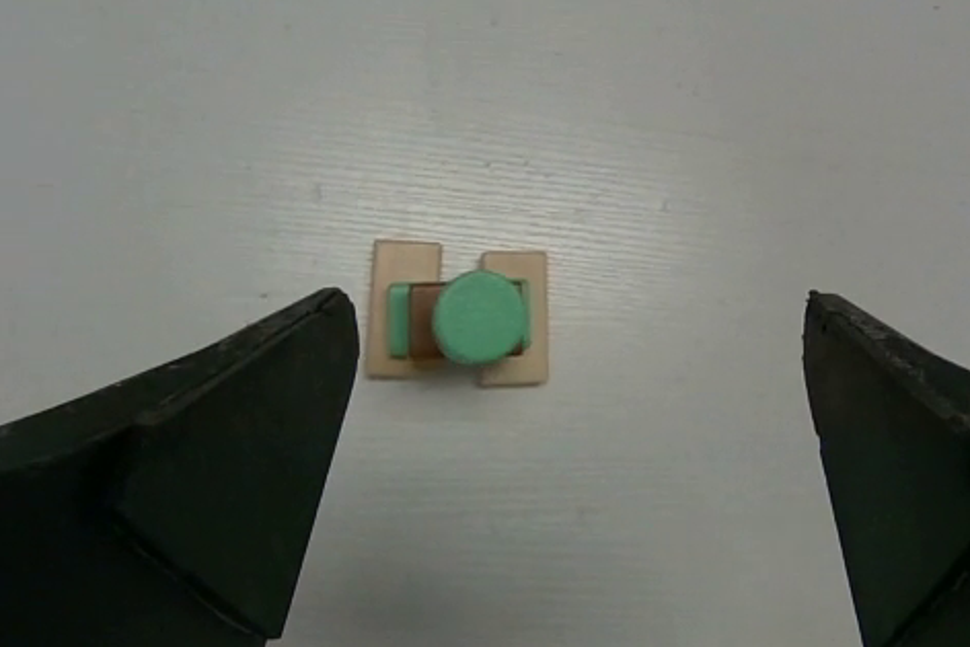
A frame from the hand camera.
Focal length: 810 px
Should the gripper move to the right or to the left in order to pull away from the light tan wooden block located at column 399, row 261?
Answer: Right.
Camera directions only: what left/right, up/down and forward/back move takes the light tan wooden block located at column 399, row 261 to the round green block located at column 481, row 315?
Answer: 5.2 centimetres right, 1.2 centimetres down, 10.2 centimetres back.
